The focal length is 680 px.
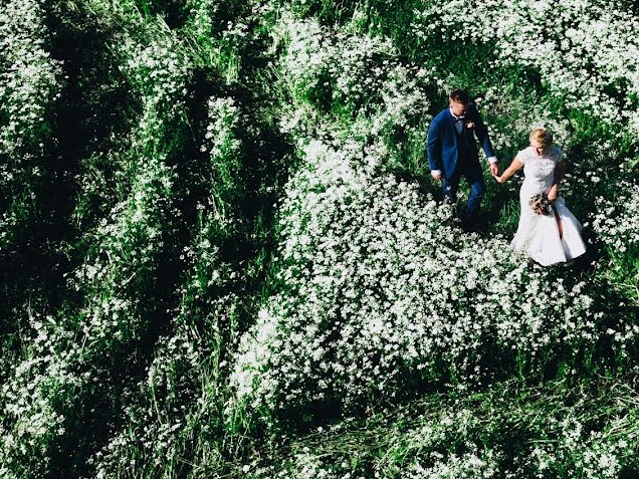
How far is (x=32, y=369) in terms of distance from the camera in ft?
24.1

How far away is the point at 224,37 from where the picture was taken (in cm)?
1059

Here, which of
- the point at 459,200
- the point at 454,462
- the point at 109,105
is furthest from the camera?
the point at 109,105

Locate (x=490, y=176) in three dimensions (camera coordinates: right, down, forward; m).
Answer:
(2.18, -0.81, 8.51)

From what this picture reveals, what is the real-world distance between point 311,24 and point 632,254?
592 centimetres

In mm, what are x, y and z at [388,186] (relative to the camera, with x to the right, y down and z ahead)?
(852, -657, 8326)

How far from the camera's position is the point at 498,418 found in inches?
258

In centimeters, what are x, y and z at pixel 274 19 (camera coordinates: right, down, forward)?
(-72, -359, 1114)

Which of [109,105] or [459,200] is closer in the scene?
[459,200]

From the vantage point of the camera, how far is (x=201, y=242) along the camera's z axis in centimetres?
819

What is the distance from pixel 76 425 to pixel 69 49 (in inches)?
262

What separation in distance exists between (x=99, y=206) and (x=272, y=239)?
93.0 inches

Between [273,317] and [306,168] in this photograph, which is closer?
[273,317]

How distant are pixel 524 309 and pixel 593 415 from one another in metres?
1.22

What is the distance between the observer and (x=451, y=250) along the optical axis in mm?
7661

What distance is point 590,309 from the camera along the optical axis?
7.12 metres

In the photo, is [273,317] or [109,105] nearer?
[273,317]

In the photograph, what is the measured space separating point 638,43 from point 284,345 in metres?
6.68

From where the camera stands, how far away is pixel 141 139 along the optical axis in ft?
31.6

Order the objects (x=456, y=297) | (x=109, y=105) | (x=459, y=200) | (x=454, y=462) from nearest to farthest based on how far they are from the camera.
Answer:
(x=454, y=462) < (x=456, y=297) < (x=459, y=200) < (x=109, y=105)

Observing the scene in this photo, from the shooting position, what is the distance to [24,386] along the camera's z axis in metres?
7.19

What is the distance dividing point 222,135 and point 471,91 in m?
3.60

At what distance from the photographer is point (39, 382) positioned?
7.10m
